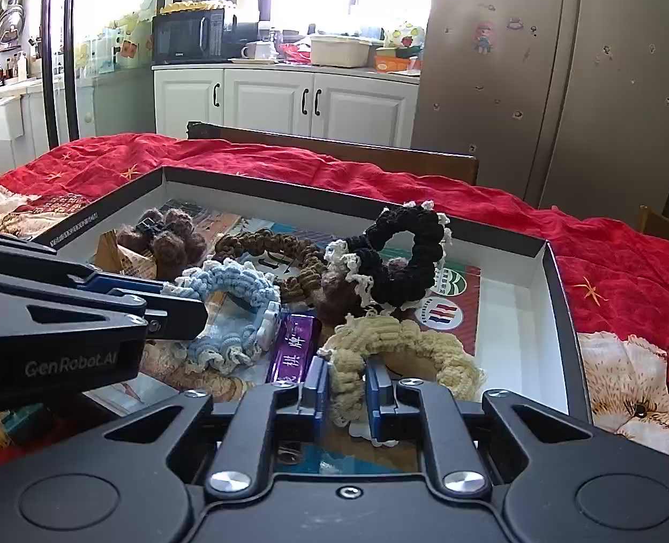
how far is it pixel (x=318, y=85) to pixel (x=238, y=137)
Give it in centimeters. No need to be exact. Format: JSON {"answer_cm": 111}
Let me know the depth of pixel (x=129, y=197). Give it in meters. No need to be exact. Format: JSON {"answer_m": 0.29}
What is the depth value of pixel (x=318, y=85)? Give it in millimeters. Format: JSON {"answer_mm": 1541}
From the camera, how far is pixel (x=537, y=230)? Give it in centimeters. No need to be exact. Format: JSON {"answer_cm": 35}
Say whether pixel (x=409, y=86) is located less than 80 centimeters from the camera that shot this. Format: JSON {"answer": false}
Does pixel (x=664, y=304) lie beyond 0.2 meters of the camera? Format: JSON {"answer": true}
